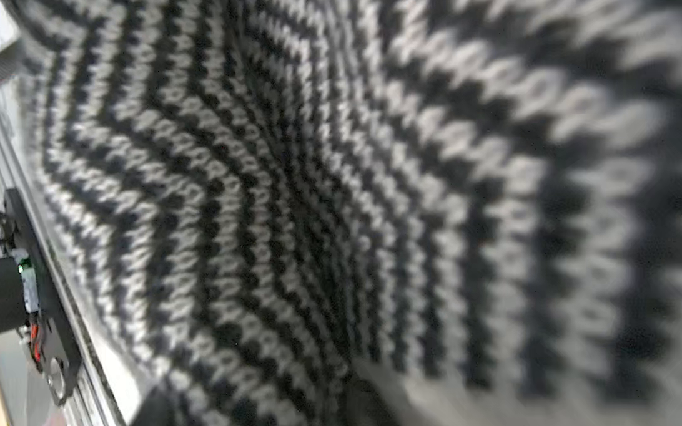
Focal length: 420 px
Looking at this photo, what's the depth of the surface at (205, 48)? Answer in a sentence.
The surface at (205, 48) sits about 0.099 m away.
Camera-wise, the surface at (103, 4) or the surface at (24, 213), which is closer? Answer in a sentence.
The nearer one is the surface at (103, 4).
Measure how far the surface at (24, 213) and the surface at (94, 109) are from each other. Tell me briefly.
Roughly 0.358 m in a straight line.
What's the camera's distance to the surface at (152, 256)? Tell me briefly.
Roughly 0.086 m from the viewpoint.
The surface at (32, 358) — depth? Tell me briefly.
About 0.362 m.
